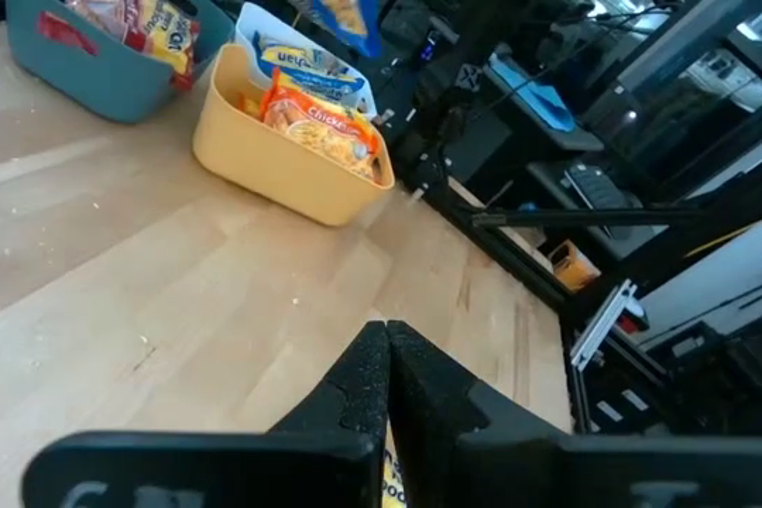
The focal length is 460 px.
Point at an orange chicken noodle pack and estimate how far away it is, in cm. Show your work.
Pixel: (322, 124)
Edge pixels: (266, 93), (376, 155)
Apparent size = √((376 - 266)² + (155 - 93)²) = 126 px
True size ≈ 13.4 cm
Depth = focal length · true size / apparent size = 460 · 13.4 / 126 = 48.9 cm
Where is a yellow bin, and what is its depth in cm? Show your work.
Pixel: (249, 154)
Edge pixels: (207, 96), (371, 202)
Apparent size = √((371 - 207)² + (202 - 96)²) = 195 px
True size ≈ 18.9 cm
Depth = focal length · true size / apparent size = 460 · 18.9 / 195 = 44.6 cm
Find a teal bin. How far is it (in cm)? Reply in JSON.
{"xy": [115, 79], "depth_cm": 38.1}
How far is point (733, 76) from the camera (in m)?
2.901
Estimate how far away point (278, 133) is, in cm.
41.7
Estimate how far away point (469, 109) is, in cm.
65.7
